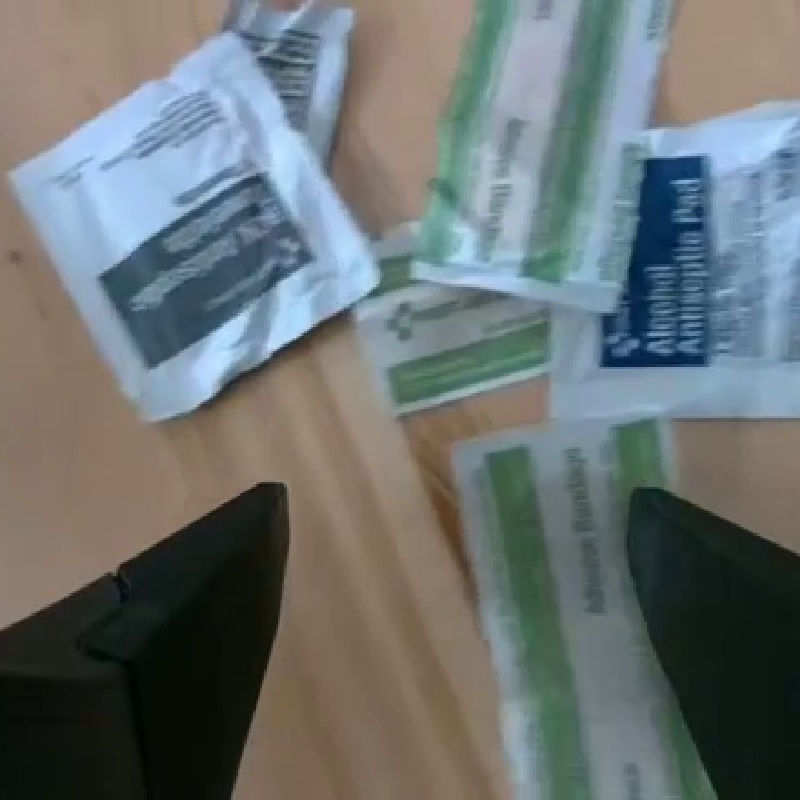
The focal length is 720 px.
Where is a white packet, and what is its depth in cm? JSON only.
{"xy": [203, 236], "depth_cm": 13.2}
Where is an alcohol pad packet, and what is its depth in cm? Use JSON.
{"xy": [732, 336], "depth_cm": 12.1}
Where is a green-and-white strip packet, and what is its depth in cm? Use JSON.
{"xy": [598, 741], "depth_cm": 11.6}
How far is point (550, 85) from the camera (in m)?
0.131
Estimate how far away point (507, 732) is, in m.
0.117
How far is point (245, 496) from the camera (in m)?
0.101
